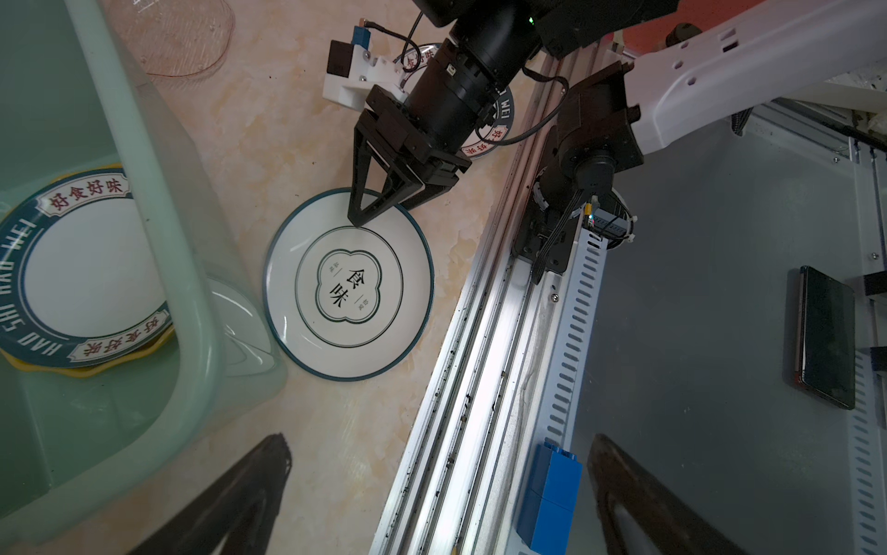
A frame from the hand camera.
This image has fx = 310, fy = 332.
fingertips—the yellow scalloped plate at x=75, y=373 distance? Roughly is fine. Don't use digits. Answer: thirty-five centimetres
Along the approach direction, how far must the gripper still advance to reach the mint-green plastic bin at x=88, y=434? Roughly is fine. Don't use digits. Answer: thirteen centimetres
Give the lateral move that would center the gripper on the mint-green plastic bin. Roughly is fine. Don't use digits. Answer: thirty-one centimetres left
